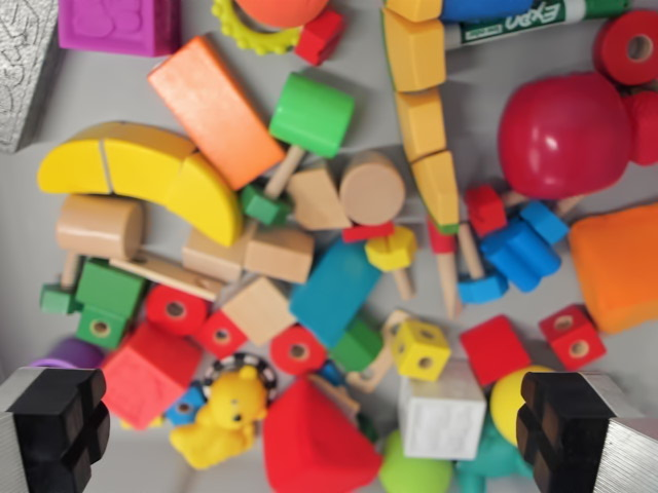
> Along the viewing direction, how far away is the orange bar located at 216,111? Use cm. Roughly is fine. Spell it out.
Thirty-four centimetres.
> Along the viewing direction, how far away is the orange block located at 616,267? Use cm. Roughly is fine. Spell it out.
Thirty-seven centimetres.
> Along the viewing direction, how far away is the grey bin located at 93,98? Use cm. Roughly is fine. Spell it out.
Thirty-six centimetres.
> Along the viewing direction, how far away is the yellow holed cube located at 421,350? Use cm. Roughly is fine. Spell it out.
Thirty-nine centimetres.
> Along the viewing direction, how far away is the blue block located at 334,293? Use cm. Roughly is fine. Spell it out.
Thirty-seven centimetres.
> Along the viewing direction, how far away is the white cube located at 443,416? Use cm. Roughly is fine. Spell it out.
Thirty-nine centimetres.
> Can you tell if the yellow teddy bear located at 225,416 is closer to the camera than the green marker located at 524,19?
No.
